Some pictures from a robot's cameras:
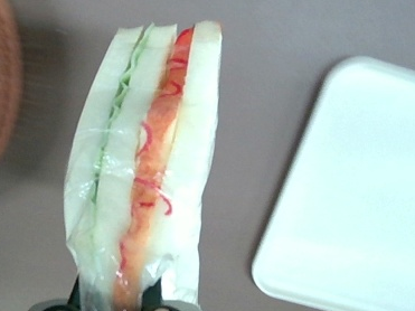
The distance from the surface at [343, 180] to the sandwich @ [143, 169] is 0.373 metres.
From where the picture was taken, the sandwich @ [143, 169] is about 0.128 metres away.
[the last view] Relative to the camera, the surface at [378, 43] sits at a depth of 0.423 metres.
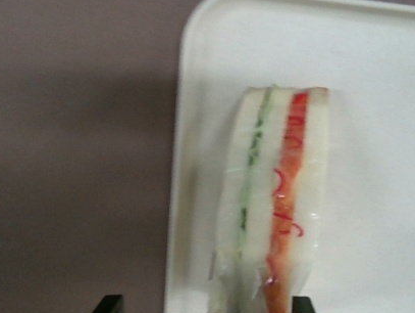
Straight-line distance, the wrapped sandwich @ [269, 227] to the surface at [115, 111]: 0.130 metres.
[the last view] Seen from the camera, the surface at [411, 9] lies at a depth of 0.213 metres.
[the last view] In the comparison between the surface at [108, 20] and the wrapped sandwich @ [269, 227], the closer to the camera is the wrapped sandwich @ [269, 227].
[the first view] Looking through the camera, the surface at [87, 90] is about 0.410 metres away.
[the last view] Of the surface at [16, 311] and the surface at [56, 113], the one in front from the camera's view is the surface at [56, 113].
